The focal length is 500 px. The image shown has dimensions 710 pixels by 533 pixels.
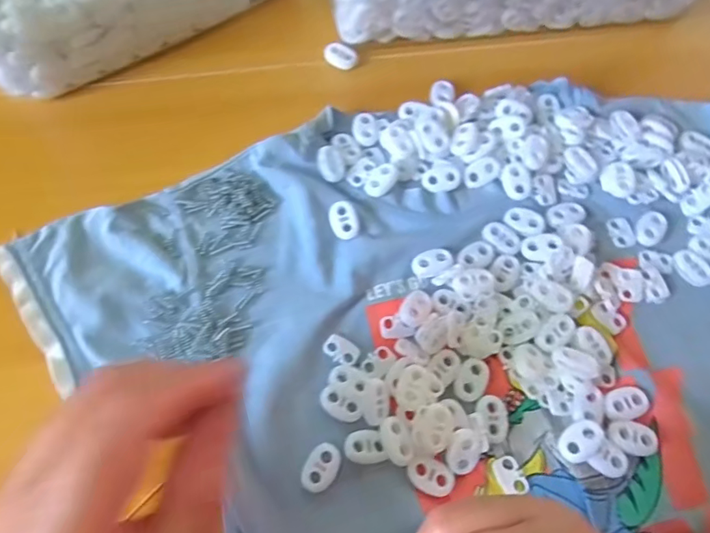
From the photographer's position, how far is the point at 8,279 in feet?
0.849

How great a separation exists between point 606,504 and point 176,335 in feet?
0.730

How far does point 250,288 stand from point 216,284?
0.060 feet

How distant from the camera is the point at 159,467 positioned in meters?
0.147

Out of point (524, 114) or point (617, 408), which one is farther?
point (524, 114)

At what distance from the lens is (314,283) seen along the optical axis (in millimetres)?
275

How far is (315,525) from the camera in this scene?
23.0cm

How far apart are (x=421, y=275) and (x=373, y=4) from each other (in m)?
0.167

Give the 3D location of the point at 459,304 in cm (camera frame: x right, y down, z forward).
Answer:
(5.5, 2.0, 27.0)

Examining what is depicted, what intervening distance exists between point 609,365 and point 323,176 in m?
0.183

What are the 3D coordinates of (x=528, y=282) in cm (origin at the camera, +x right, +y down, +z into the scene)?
(9.4, 0.9, 27.8)

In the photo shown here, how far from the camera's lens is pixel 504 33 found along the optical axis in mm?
348

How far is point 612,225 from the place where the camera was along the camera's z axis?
0.297 m

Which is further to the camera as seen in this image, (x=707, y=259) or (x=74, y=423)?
(x=707, y=259)

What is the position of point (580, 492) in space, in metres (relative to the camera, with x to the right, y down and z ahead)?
(0.104, 0.105, 0.238)

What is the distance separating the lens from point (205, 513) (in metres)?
0.154

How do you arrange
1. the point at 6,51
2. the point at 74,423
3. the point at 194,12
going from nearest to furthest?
the point at 74,423, the point at 6,51, the point at 194,12

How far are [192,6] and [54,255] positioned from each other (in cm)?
17.8

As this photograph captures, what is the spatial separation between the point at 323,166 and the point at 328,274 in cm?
6.5

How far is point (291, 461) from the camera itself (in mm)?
239

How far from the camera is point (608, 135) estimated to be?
0.313 m

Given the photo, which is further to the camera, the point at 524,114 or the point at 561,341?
the point at 524,114

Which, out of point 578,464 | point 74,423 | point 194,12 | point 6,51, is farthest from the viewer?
point 194,12
